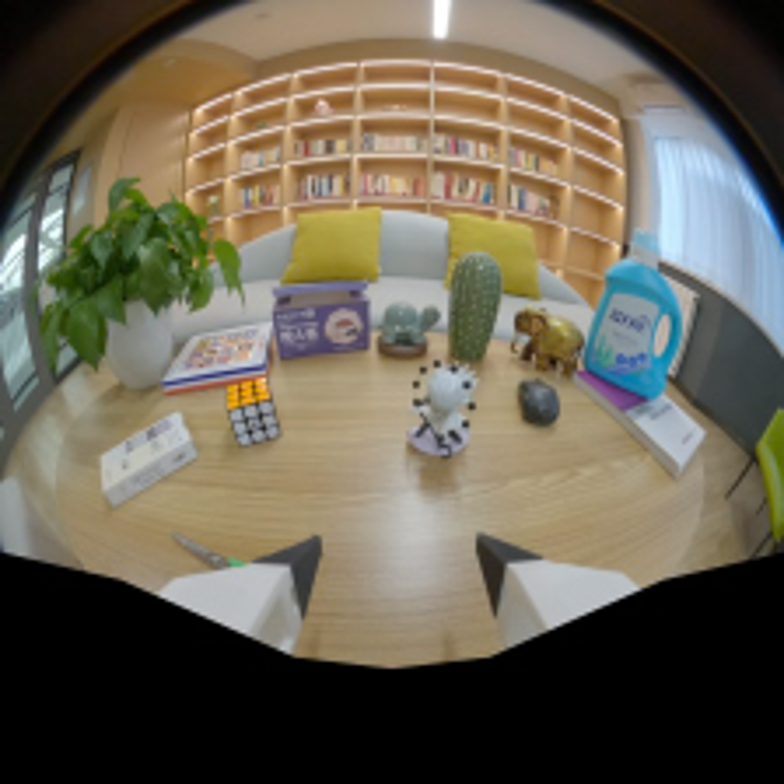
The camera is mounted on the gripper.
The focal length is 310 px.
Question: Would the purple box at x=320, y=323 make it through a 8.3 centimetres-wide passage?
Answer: No.

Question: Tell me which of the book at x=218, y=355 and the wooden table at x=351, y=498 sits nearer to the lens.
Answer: wooden table

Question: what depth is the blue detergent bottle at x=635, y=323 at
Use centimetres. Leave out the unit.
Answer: 35.3

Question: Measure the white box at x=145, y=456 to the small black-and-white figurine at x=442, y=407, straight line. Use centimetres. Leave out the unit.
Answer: 32.8

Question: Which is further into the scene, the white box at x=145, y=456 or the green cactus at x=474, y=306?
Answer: green cactus

